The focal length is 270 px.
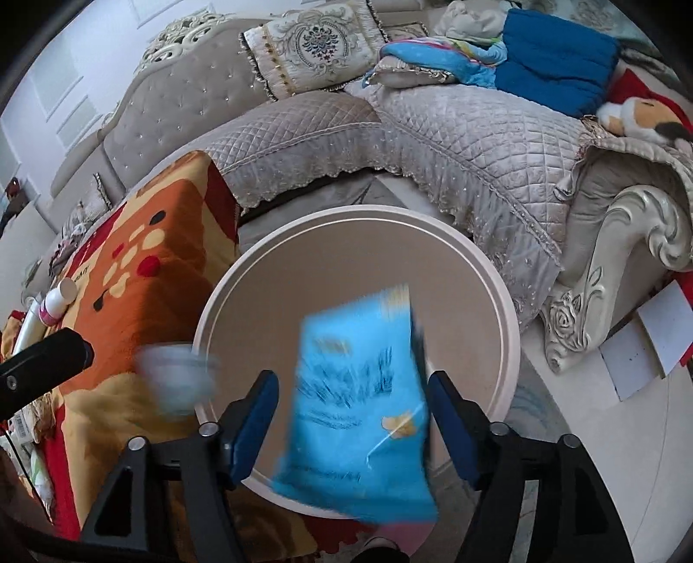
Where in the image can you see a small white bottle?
(56, 301)

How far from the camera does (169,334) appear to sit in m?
0.191

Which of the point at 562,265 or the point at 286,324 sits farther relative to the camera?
the point at 562,265

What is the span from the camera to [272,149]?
85.3 centimetres

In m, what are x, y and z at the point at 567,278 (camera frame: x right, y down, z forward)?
(0.408, -0.054, 0.375)

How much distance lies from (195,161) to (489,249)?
0.624m

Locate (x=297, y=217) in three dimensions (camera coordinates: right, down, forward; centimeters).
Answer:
(-20.4, -35.6, 99.8)

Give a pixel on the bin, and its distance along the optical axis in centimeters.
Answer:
[511, 312], 16.6 centimeters

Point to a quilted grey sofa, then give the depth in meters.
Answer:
(455, 130), 0.487 meters

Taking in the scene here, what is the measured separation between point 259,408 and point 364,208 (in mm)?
215

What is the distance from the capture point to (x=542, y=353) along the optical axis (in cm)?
49.8

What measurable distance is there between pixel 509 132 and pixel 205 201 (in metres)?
0.574

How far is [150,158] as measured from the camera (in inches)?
42.51

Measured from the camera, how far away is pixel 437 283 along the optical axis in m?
0.261

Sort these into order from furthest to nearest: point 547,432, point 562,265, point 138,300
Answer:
point 547,432, point 562,265, point 138,300

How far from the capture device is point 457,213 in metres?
0.626

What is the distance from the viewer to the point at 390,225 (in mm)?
250

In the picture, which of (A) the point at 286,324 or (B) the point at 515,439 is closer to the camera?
(B) the point at 515,439

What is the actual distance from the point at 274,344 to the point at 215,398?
0.400ft

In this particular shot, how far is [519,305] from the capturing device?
0.465 metres

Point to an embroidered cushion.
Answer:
[316,48]

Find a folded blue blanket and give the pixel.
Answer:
(559, 65)
